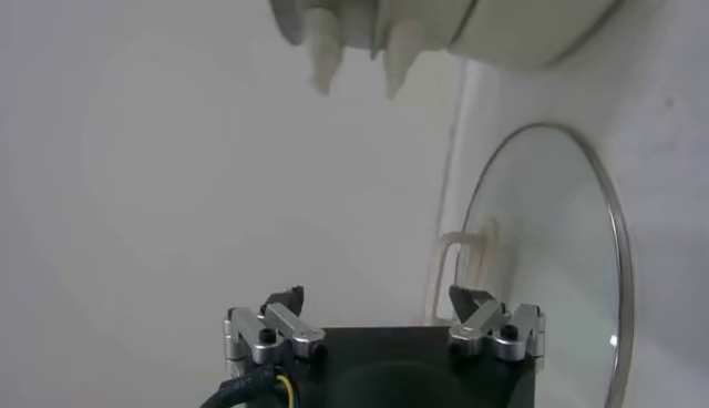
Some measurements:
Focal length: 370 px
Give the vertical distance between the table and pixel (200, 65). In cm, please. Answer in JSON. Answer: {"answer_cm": 41.5}
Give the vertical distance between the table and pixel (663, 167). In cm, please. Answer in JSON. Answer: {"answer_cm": 0.0}
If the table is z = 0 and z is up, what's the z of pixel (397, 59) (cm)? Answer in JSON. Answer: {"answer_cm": 13.1}
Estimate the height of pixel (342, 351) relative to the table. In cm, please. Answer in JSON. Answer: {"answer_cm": 14.6}
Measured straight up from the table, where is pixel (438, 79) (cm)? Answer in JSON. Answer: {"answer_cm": 3.7}
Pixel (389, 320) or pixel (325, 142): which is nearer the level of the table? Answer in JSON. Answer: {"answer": "pixel (389, 320)"}
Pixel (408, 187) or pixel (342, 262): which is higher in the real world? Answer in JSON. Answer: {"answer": "pixel (342, 262)"}
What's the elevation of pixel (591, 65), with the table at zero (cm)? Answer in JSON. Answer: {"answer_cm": 0.0}
